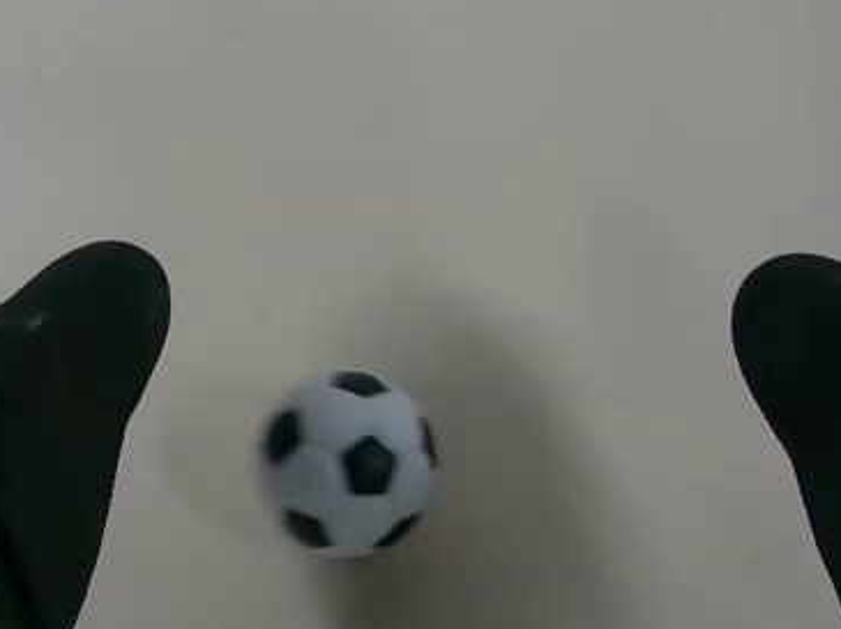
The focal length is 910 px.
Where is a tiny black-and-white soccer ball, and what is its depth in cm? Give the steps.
Pixel: (349, 466)
Endpoints: (308, 381), (390, 545)
Span in pixels = sqrt((390 - 308)^2 + (545 - 381)^2) = 183 px
Real span: about 2.3 cm
Distance = focal length * real span / span in pixels = 910 * 2.3 / 183 = 11.4 cm
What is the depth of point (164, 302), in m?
0.101
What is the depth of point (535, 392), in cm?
12.3
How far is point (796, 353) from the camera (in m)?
0.090
